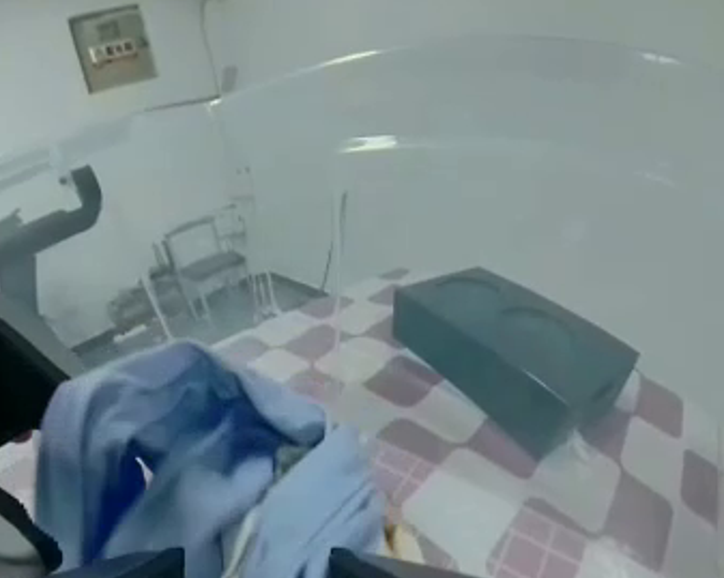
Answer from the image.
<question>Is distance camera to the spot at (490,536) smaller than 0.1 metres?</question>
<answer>No</answer>
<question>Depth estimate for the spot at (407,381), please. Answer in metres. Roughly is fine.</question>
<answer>Roughly 0.36 metres.</answer>
